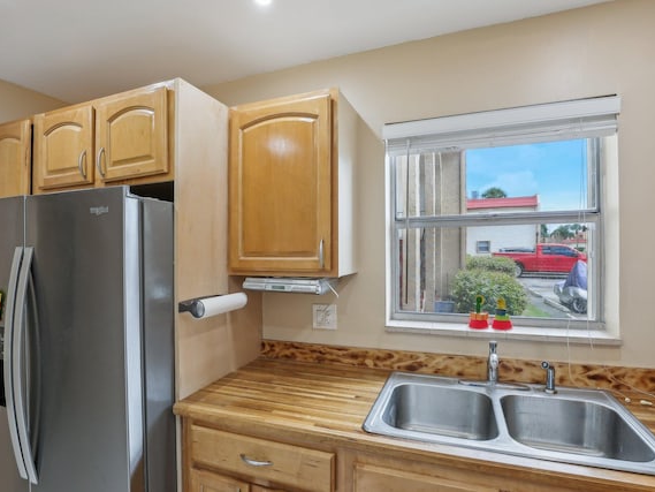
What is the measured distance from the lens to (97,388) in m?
1.24

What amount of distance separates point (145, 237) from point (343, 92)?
3.82 feet

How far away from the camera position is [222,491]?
50.1 inches

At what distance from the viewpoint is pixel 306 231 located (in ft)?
4.91

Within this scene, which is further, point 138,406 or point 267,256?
point 267,256

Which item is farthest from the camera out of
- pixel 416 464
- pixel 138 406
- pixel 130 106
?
pixel 130 106

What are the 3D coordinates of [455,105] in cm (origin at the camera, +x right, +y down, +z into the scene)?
(58, -64, 161)

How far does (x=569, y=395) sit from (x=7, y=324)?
2154mm

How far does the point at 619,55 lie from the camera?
4.60 ft

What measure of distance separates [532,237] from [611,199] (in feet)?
1.07

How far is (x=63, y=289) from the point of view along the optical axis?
1.31m

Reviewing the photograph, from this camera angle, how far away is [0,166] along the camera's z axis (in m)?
1.82

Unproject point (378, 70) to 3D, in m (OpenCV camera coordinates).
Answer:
(0.25, -0.86, 1.74)

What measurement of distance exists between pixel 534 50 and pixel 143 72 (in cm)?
194

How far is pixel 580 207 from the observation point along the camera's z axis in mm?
1545

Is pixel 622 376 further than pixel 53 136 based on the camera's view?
No

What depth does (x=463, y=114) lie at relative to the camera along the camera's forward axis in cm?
158

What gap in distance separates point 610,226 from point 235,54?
1.88 metres

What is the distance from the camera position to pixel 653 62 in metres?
1.37

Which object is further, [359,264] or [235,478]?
[359,264]

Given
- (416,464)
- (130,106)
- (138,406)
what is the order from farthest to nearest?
(130,106) → (138,406) → (416,464)

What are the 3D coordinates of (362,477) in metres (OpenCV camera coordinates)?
(0.11, 0.71, 1.10)

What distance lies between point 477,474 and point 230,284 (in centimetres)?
119
